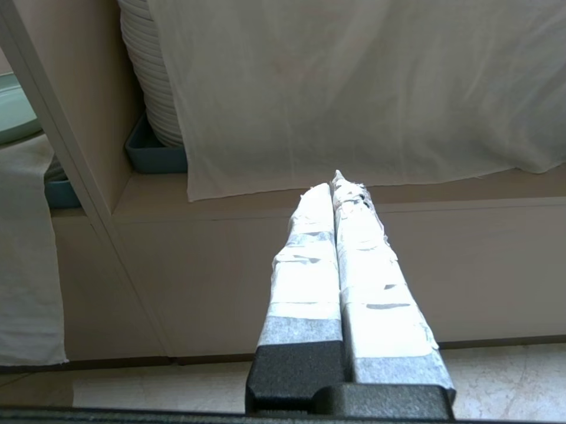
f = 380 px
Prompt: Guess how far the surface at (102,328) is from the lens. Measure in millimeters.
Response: 643 mm

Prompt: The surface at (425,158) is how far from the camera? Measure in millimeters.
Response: 499 mm

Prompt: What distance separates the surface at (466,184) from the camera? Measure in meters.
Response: 0.495 m

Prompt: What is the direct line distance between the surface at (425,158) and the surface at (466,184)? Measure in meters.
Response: 0.065 m

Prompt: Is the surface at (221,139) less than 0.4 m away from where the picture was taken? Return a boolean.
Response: False

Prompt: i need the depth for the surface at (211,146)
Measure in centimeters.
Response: 50.3 cm

